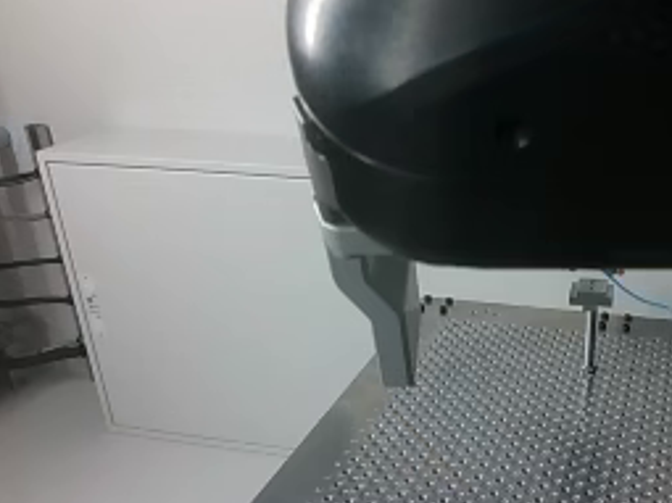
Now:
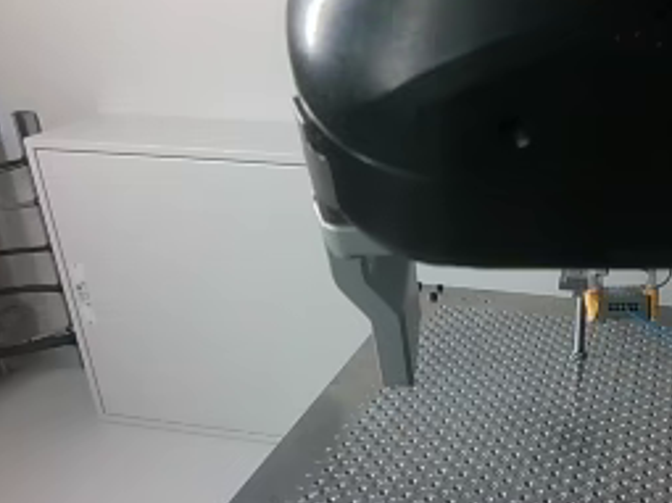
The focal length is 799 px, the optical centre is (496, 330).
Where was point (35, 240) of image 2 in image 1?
[46, 253]
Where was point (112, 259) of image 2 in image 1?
[122, 271]
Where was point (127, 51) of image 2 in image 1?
[139, 65]
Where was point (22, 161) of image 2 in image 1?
[34, 174]
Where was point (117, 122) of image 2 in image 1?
[128, 135]
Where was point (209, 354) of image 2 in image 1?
[218, 366]
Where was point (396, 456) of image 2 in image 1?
[406, 472]
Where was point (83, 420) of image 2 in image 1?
[92, 431]
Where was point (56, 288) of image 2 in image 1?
[67, 299]
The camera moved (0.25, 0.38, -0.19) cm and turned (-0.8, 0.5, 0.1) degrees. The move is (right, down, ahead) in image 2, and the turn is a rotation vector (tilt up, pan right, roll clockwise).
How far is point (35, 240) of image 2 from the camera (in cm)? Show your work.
In image 1: (46, 253)
Lens distortion: small
Corrected for the turn = (46, 253) rotated by (0.8, -0.5, -0.1) degrees = (36, 242)
Parallax in y = 242 - 240 = 2 px, too small to triangulate
Depth by eye ≈ 206.7 cm
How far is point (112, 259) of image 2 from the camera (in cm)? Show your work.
In image 1: (122, 271)
Lens distortion: small
Corrected for the turn = (122, 271) rotated by (0.8, -0.5, -0.1) degrees = (113, 260)
Parallax in x = 113 - 112 = 1 px, too small to triangulate
Depth by eye ≈ 178.6 cm
